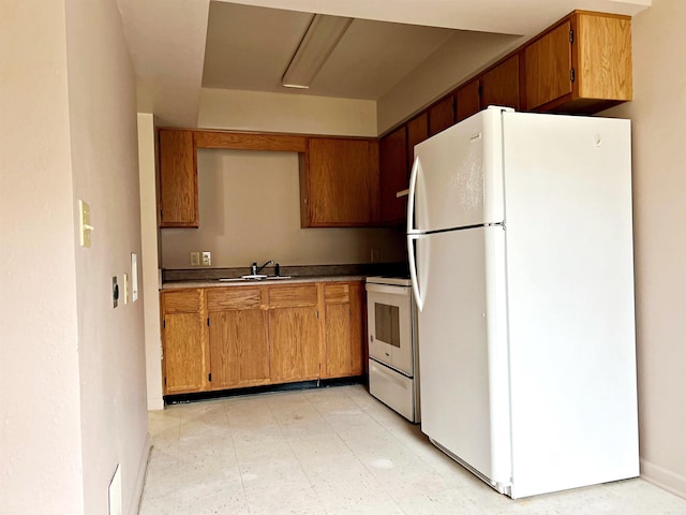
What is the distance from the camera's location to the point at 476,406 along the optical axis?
211 cm

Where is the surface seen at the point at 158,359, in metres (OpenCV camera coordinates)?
(-1.32, 0.73, 3.41)

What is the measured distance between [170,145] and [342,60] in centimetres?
152

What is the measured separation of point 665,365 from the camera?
2.08m

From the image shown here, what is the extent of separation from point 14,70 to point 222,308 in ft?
8.79

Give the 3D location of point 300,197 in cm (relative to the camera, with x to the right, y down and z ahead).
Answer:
(-40, -56, 445)

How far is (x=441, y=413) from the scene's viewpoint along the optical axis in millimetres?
2420

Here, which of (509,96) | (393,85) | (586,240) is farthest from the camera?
(393,85)

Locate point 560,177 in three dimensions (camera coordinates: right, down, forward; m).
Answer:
(0.95, -0.35, 2.09)

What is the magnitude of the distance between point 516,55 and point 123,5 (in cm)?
190

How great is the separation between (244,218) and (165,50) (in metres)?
2.07

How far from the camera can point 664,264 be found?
208 cm

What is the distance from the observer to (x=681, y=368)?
6.60 feet

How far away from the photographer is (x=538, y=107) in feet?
7.79

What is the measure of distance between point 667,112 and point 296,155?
304cm

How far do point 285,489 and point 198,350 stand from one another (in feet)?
5.26

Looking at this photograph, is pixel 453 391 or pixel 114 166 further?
pixel 453 391

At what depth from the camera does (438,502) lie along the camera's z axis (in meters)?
2.03

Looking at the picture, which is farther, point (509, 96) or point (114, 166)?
point (509, 96)

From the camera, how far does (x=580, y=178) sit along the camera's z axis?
6.93 feet

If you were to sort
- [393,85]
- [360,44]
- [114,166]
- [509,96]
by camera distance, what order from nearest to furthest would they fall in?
1. [114,166]
2. [509,96]
3. [360,44]
4. [393,85]

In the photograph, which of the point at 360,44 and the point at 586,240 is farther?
the point at 360,44

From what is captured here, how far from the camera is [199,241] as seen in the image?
414 cm
